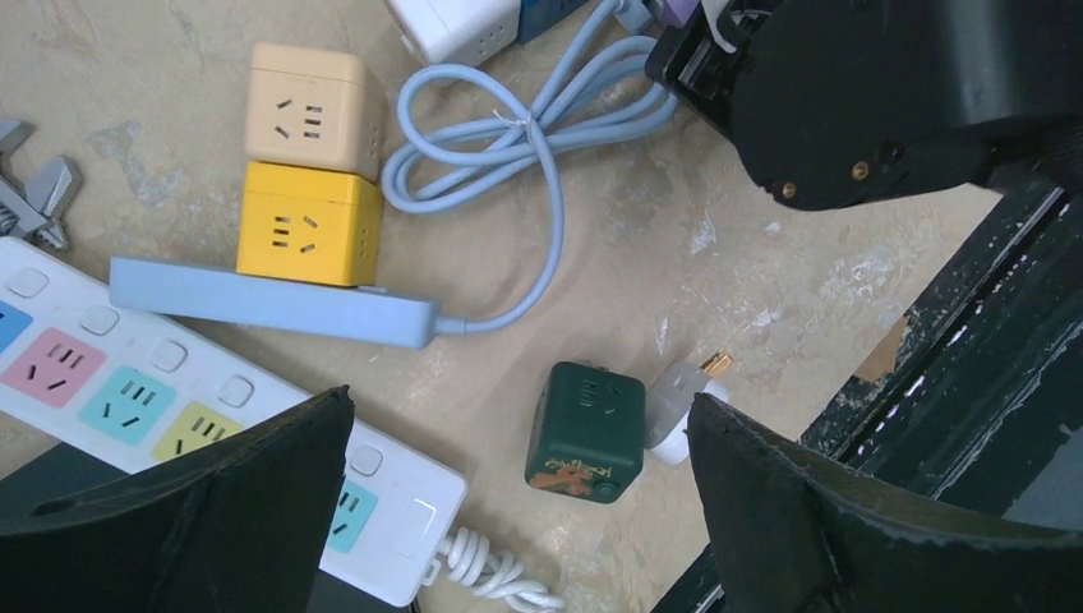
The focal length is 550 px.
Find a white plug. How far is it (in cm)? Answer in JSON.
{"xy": [686, 379], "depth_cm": 32.6}
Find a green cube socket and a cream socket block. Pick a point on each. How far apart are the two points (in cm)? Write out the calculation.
Green cube socket: at (584, 456), depth ≈ 28.3 cm
Cream socket block: at (317, 101), depth ≈ 26.9 cm
Gap across the image ≈ 22.2 cm
Depth gap = 28.3 - 26.9 = 1.4 cm
Straight-line distance = √(gap across the image² + depth gap²) = √(22.2² + 1.4²) = 22.2 cm
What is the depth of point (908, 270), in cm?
36.6
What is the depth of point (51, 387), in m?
0.287
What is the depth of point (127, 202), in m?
0.332
